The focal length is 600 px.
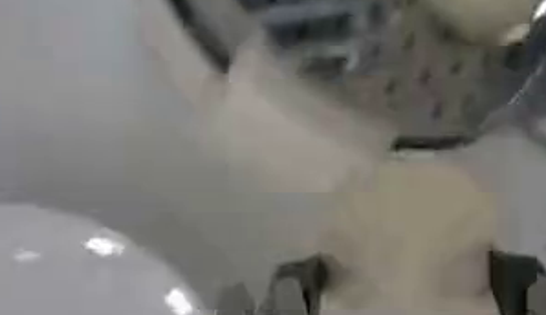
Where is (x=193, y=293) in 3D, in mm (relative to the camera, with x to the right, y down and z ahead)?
(-51, 91, 419)

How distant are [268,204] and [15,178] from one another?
0.17 metres

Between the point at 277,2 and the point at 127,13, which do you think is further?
the point at 127,13

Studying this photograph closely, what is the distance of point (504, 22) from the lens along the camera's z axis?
0.34m

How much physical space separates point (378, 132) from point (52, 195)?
0.830ft

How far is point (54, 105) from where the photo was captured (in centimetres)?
44.6

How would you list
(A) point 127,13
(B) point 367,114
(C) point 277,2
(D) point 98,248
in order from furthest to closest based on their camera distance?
(A) point 127,13
(D) point 98,248
(C) point 277,2
(B) point 367,114

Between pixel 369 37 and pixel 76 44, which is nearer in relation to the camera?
pixel 369 37

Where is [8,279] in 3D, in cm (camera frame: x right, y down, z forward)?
(-16.4, 7.6, 41.6)

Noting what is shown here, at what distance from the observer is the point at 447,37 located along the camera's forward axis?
0.36 m

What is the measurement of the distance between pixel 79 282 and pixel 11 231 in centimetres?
5.3

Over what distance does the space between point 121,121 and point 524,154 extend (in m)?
0.35

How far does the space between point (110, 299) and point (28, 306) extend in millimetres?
50

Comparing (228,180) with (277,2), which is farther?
(228,180)

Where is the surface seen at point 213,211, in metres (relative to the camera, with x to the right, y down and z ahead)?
(-0.041, 0.039, 0.459)

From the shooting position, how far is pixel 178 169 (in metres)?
0.46

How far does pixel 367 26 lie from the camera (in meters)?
0.35

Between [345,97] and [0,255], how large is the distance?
25.7cm

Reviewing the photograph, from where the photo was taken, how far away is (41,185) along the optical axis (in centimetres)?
43.7

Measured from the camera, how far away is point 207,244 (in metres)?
0.46

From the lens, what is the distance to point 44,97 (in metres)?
0.45

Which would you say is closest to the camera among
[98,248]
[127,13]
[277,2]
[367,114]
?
[367,114]

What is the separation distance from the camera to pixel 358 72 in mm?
345
